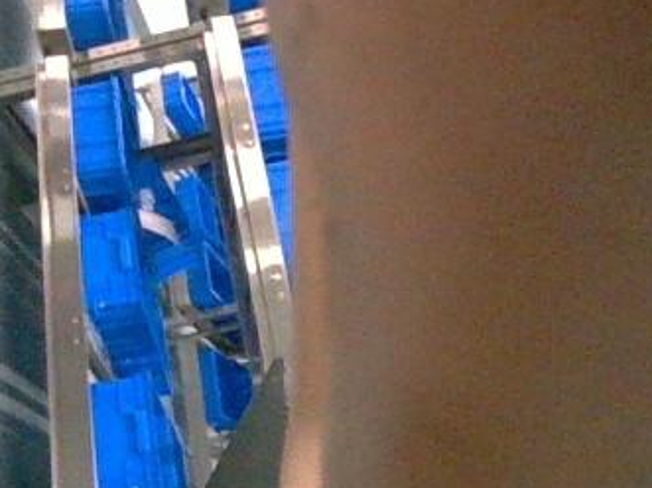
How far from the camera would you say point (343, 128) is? around 5.3 centimetres
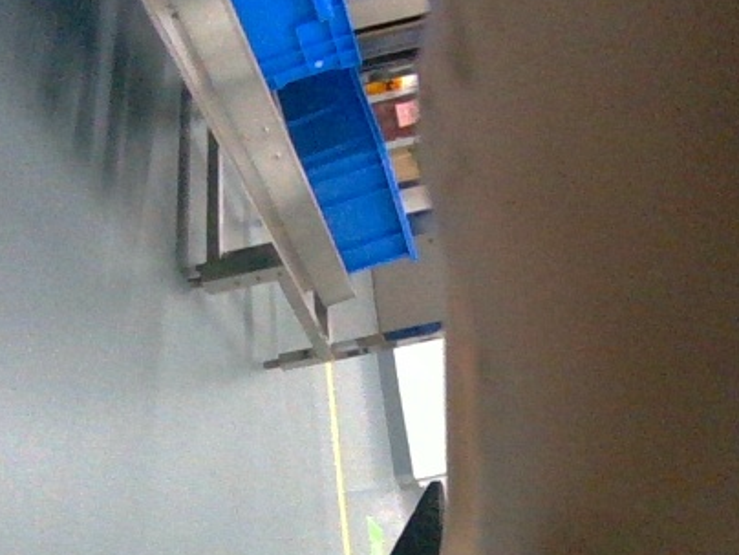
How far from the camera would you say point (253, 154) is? around 115.6 centimetres
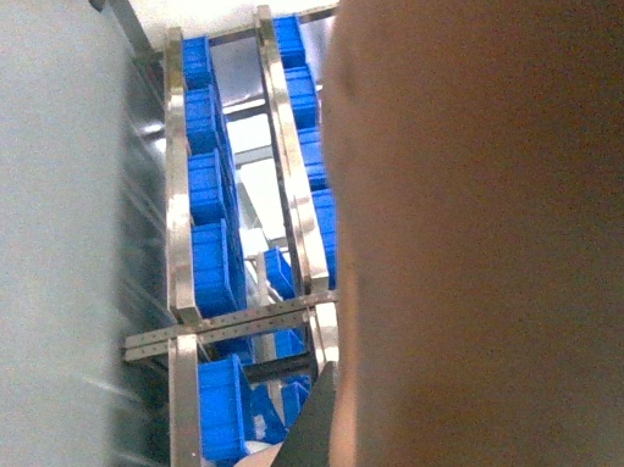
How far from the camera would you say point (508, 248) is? around 4.4 centimetres
